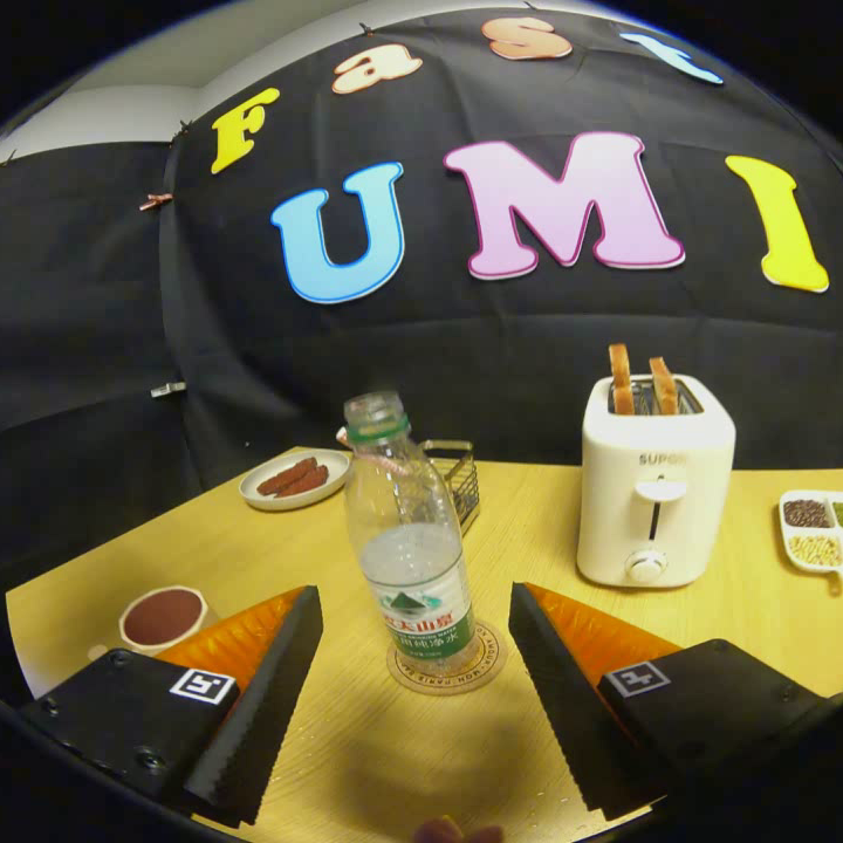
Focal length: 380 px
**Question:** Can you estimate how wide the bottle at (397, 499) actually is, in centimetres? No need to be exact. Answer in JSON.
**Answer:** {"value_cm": 5}

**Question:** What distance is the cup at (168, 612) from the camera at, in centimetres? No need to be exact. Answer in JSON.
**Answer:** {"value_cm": 22}

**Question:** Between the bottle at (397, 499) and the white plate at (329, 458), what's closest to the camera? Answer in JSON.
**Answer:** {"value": "bottle"}

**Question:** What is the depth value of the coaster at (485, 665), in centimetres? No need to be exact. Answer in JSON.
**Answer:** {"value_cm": 22}

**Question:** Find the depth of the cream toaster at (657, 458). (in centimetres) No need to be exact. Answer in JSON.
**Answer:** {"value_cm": 23}

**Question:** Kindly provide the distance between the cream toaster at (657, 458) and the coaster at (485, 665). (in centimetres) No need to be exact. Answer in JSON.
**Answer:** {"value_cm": 21}

